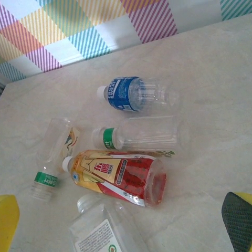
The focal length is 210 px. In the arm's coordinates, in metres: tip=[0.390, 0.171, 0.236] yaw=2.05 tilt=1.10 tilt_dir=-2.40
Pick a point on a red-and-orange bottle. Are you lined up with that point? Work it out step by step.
Red-and-orange bottle: pixel (120, 176)
Going straight down, the gripper lands at: (202, 239)
Offset right in the image: about -0.080 m
Offset up in the image: about 0.075 m
Image right, in the arm's axes = (cos(yaw), sin(yaw)) = (cos(2.05), sin(2.05)) = (-0.461, 0.887)
Image up, in the arm's axes = (-sin(yaw), cos(yaw)) = (-0.887, -0.461)
Move = offset right * image right + offset up * image up = -0.080 * (-0.461, 0.887) + 0.075 * (-0.887, -0.461) = (-0.030, -0.106) m
Goal = tip + move = (0.390, 0.171) + (-0.030, -0.106) = (0.360, 0.065) m
Distance to move = sqrt((-0.030)^2 + (-0.106)^2) = 0.110 m
Lined up (within 0.02 m)? 0.110 >= 0.02, so no
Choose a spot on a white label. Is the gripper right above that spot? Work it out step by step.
White label: pixel (104, 228)
Going straight down, the gripper lands at: (202, 239)
Offset right in the image: about -0.114 m
Offset up in the image: about 0.014 m
Image right, in the arm's axes = (cos(yaw), sin(yaw)) = (cos(2.05), sin(2.05)) = (-0.461, 0.887)
Image up, in the arm's axes = (-sin(yaw), cos(yaw)) = (-0.887, -0.461)
Move = offset right * image right + offset up * image up = -0.114 * (-0.461, 0.887) + 0.014 * (-0.887, -0.461) = (0.040, -0.108) m
Goal = tip + move = (0.390, 0.171) + (0.040, -0.108) = (0.430, 0.063) m
Distance to move = sqrt(0.040^2 + (-0.108)^2) = 0.115 m
Lined up (within 0.02 m)? 0.115 >= 0.02, so no
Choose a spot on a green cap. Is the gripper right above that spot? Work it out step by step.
Green cap: pixel (54, 157)
Going straight down, the gripper lands at: (202, 239)
Offset right in the image: about -0.231 m
Offset up in the image: about 0.144 m
Image right, in the arm's axes = (cos(yaw), sin(yaw)) = (cos(2.05), sin(2.05)) = (-0.461, 0.887)
Image up, in the arm's axes = (-sin(yaw), cos(yaw)) = (-0.887, -0.461)
Move = offset right * image right + offset up * image up = -0.231 * (-0.461, 0.887) + 0.144 * (-0.887, -0.461) = (-0.021, -0.271) m
Goal = tip + move = (0.390, 0.171) + (-0.021, -0.271) = (0.369, -0.100) m
Distance to move = sqrt((-0.021)^2 + (-0.271)^2) = 0.272 m
Lined up (within 0.02 m)? 0.272 >= 0.02, so no
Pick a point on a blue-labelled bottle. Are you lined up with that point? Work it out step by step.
Blue-labelled bottle: pixel (130, 94)
Going straight down, the gripper lands at: (202, 239)
Offset right in the image: about -0.061 m
Offset up in the image: about 0.219 m
Image right, in the arm's axes = (cos(yaw), sin(yaw)) = (cos(2.05), sin(2.05)) = (-0.461, 0.887)
Image up, in the arm's axes = (-sin(yaw), cos(yaw)) = (-0.887, -0.461)
Move = offset right * image right + offset up * image up = -0.061 * (-0.461, 0.887) + 0.219 * (-0.887, -0.461) = (-0.166, -0.155) m
Goal = tip + move = (0.390, 0.171) + (-0.166, -0.155) = (0.224, 0.016) m
Distance to move = sqrt((-0.166)^2 + (-0.155)^2) = 0.227 m
Lined up (within 0.02 m)? 0.227 >= 0.02, so no
